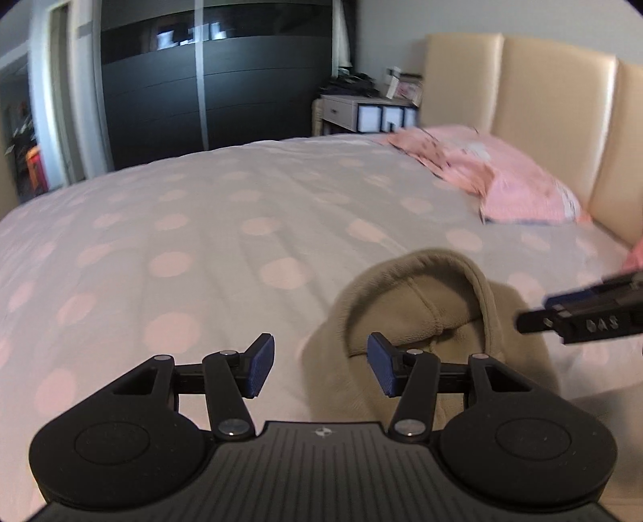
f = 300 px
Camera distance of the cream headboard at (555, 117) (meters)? Roughly 0.64 meters
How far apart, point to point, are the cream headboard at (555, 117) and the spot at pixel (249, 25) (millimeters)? Roughly 1740 millimeters
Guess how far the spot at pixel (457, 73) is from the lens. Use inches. Roughly 37 inches
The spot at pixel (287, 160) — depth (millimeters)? Roughly 838 millimeters
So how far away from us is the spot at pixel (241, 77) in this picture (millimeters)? Roughly 1551 millimeters
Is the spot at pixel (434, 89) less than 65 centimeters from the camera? No
